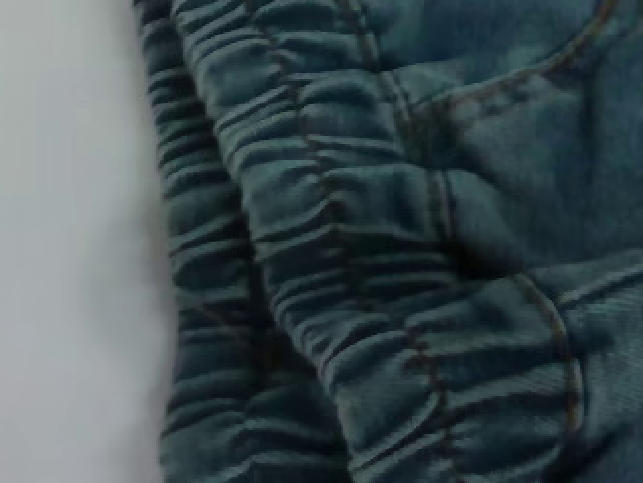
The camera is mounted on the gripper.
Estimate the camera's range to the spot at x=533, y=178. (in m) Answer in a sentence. From where the picture was taken, the spot at x=533, y=178 is about 0.269 m away.
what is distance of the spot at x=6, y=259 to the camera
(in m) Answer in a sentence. From the viewpoint of this photo, the spot at x=6, y=259 is 0.262 m away.
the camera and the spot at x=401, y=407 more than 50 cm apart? No.
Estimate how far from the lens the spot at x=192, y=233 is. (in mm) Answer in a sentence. Along the camera's viewing axis, the spot at x=192, y=233 is 260 mm out.
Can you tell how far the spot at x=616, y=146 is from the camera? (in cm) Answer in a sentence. Seen from the camera, the spot at x=616, y=146 lies at a depth of 27.7 cm.
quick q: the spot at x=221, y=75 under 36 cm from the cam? Yes.
